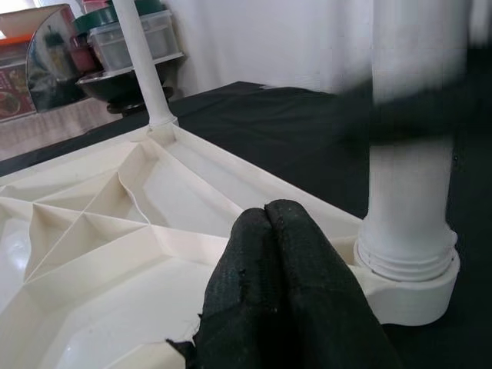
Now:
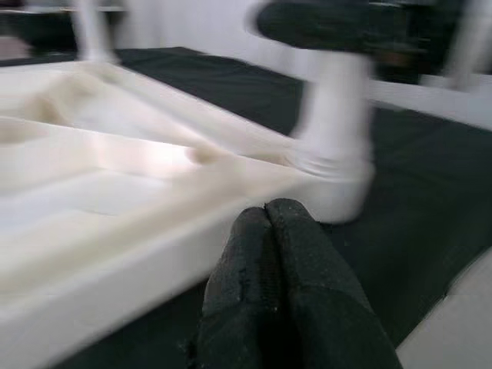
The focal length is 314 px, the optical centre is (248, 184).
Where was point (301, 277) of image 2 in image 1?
on the gripper
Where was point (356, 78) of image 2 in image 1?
[426, 169]
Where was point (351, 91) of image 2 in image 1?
[422, 183]
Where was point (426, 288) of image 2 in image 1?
out of view
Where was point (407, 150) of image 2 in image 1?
out of view
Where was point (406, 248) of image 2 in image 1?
out of view
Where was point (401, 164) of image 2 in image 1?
out of view
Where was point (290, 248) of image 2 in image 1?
on the gripper
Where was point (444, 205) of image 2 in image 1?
out of view
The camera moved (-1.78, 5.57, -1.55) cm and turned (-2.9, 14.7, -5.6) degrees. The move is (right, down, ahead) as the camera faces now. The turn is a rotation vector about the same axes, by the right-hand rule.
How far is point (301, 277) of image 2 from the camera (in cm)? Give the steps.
In image 1: it moves with the camera, so can't triangulate
Estimated depth: about 6.2 cm
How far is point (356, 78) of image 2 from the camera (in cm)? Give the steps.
In image 1: (426, 169)
Lens distortion: small
Corrected for the turn = (426, 169) rotated by (2.9, -14.7, 5.6) degrees = (333, 167)
Parallax in y = 167 - 78 = 89 px
Pixels from centre = 167 - 184 = -17 px
Depth = (focal length * move down - pixels from centre * move ahead) / parallax = (314 * 5.57 - (-17) * (-1.55)) / 89 = (1748.98 - 26.35) / 89 = 1722.63 / 89 = 19.4 cm
